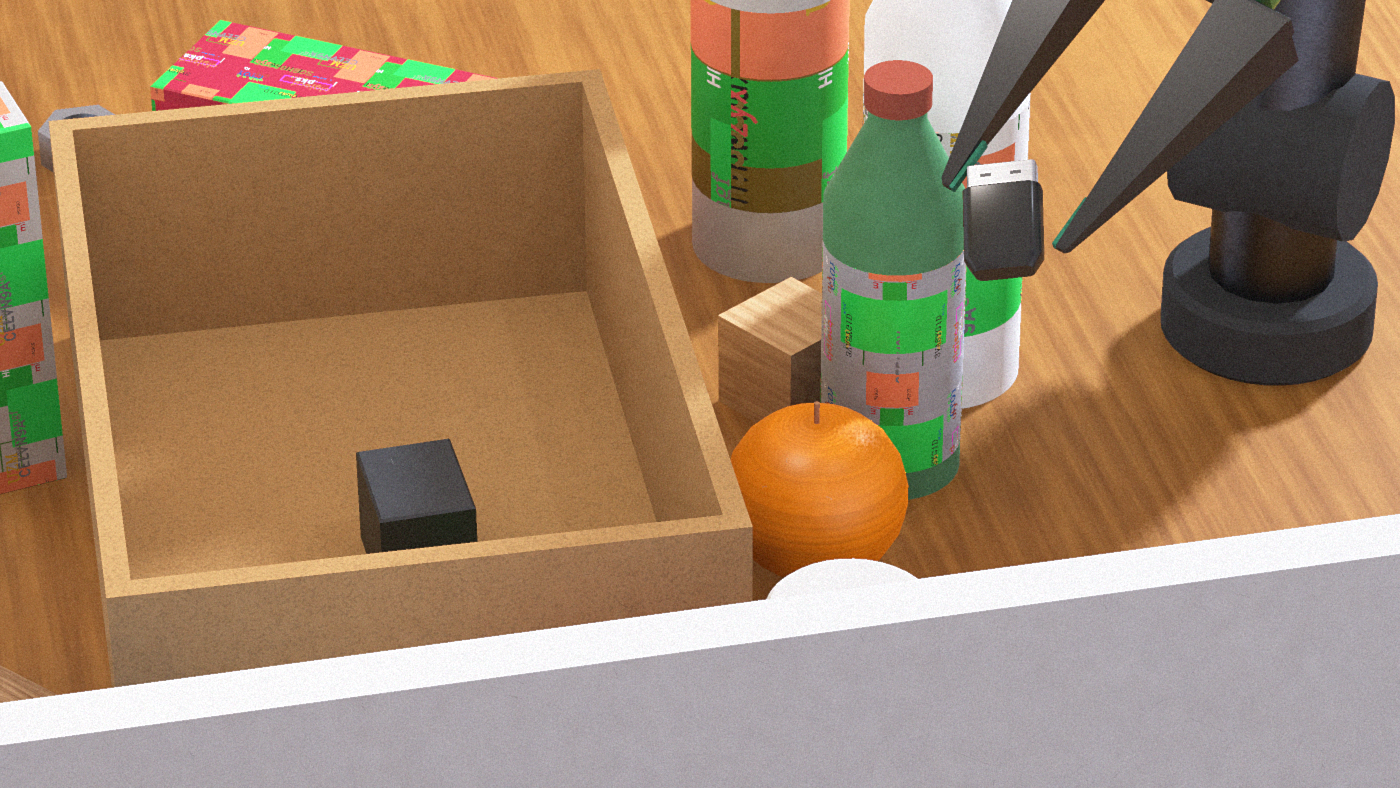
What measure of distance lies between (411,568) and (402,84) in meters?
0.473

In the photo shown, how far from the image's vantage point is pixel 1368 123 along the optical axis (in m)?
2.030

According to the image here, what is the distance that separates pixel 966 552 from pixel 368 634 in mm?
320

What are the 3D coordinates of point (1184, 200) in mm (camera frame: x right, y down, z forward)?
(227, -91, 2070)

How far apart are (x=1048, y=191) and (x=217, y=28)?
1.402ft

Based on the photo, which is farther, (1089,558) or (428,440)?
(428,440)

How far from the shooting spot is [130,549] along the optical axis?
6.460ft

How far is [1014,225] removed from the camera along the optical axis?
1.725m

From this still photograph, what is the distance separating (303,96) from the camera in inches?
85.35

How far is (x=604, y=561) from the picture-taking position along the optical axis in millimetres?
1776

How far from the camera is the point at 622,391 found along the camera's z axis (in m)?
2.053

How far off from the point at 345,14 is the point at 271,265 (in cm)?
31.4

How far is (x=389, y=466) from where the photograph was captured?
193.8cm

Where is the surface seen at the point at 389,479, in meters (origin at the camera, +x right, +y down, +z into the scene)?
(-0.136, 0.037, 1.930)

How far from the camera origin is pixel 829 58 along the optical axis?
6.894ft

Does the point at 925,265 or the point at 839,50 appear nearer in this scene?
the point at 925,265

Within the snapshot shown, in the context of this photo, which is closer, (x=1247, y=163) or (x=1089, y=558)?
(x=1089, y=558)
